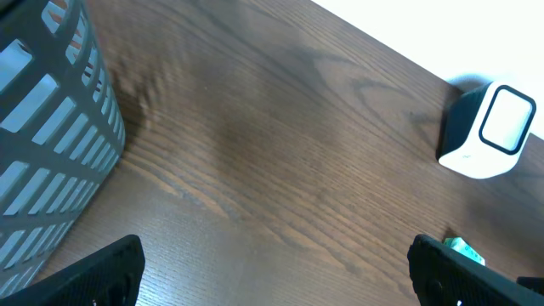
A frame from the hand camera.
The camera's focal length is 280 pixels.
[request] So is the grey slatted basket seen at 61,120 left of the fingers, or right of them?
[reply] left
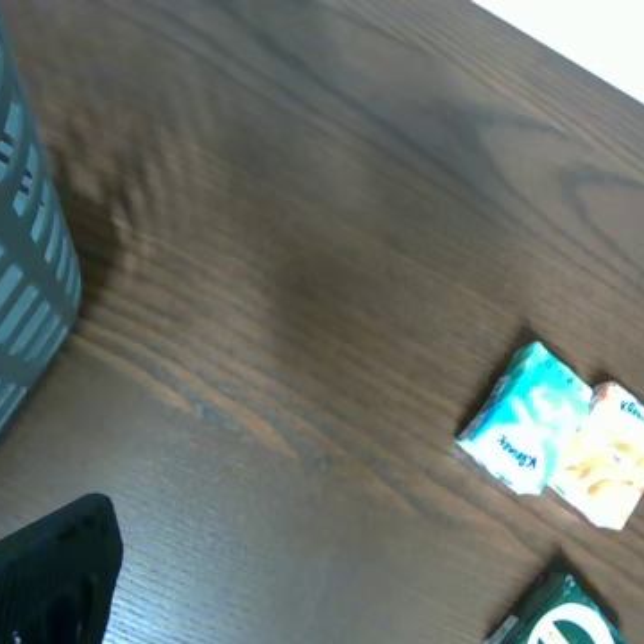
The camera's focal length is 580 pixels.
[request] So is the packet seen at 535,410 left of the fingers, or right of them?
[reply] right
